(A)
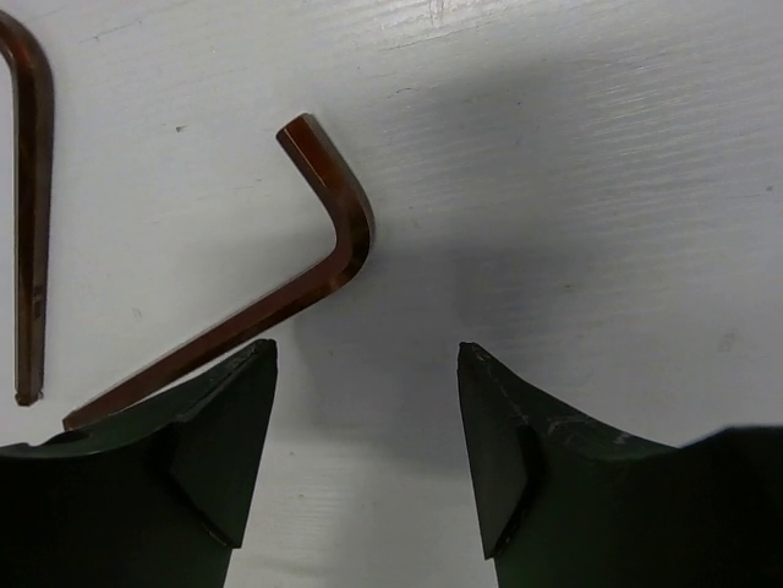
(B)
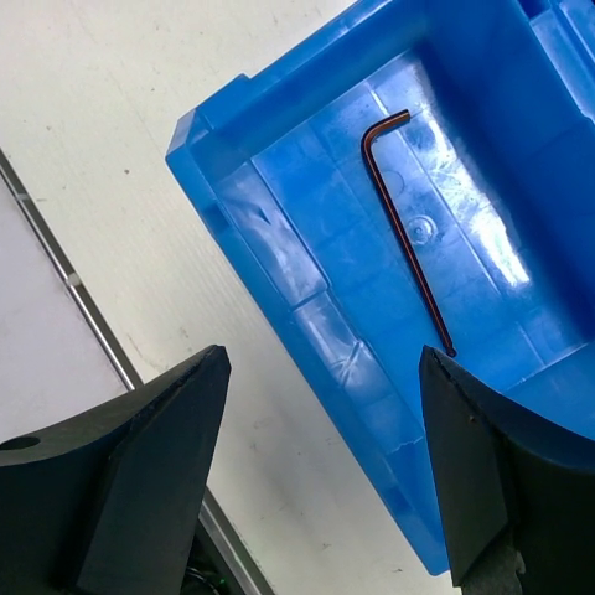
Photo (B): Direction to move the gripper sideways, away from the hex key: left.
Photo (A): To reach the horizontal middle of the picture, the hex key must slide right.
